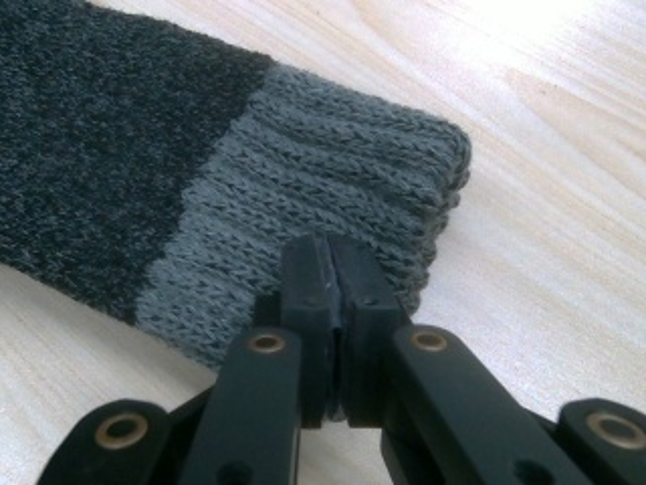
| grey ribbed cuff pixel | (x=309, y=172) |
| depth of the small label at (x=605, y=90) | no small label in this image |
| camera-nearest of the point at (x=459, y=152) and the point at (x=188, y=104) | the point at (x=459, y=152) |
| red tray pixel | not in view |
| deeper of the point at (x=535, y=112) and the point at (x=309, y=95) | the point at (x=535, y=112) |
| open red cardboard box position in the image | not visible |
